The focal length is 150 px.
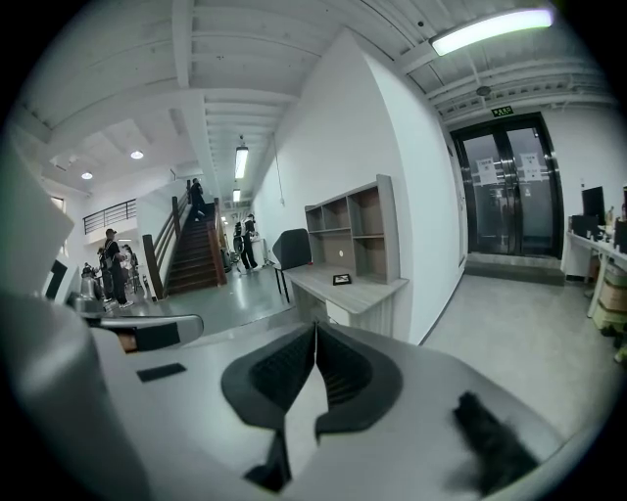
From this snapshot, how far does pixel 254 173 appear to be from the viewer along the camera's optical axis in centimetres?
356.9

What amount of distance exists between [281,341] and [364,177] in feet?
3.428

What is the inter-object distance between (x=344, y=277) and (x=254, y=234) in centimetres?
345.5

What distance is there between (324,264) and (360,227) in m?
0.591

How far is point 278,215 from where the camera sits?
2.662 metres

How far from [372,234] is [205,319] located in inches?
79.61

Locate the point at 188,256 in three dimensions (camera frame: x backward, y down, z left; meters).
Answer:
(-2.905, 0.163, 3.104)

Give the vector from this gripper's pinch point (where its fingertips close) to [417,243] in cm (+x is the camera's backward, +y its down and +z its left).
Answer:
(-66.0, -9.4, -59.1)

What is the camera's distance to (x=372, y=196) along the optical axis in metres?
0.898

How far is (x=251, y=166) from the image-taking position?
10.411 feet

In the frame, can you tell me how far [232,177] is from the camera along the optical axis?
3411 mm

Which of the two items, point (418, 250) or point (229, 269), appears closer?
point (418, 250)

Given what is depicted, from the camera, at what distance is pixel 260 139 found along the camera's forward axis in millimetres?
2272

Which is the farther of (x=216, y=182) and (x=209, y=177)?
(x=216, y=182)

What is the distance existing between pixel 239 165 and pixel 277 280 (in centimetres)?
230.3

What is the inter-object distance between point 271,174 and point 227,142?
1.024m

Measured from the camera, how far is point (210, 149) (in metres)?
1.966

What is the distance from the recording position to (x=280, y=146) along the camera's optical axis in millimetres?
2007

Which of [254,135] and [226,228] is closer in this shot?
[254,135]

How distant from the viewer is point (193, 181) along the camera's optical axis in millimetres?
3502

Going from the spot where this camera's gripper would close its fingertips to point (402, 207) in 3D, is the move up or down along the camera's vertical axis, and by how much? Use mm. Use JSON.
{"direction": "up", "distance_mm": 288}

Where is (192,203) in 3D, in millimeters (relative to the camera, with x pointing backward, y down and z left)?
(-3549, -1412, 3739)

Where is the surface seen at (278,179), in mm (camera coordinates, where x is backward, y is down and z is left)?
(-2318, -1194, 654)

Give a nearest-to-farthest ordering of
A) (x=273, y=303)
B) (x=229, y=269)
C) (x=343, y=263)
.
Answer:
(x=343, y=263) → (x=273, y=303) → (x=229, y=269)

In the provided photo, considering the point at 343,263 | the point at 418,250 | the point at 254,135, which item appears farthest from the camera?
the point at 254,135

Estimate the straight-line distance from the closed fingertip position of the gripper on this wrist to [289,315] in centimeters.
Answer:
151.7

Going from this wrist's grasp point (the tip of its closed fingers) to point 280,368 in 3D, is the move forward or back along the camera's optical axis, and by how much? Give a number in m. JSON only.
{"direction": "back", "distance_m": 0.039}
